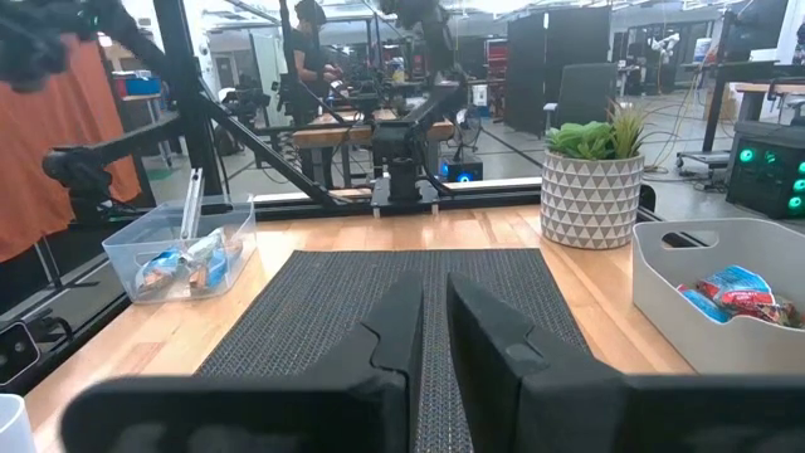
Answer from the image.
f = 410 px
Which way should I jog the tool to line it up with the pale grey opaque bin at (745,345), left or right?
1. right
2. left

1.

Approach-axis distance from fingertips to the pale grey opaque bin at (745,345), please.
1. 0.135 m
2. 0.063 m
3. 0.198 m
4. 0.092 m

1.

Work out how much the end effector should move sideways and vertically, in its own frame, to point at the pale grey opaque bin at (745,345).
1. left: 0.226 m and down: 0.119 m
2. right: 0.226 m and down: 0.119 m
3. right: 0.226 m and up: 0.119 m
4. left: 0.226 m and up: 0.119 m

2.

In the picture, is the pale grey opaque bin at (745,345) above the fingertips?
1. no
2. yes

1.

